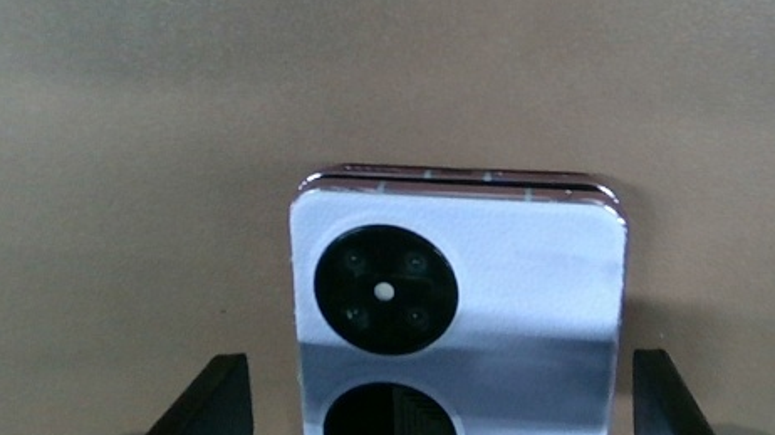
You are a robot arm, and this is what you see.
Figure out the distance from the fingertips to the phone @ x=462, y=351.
1.7 cm
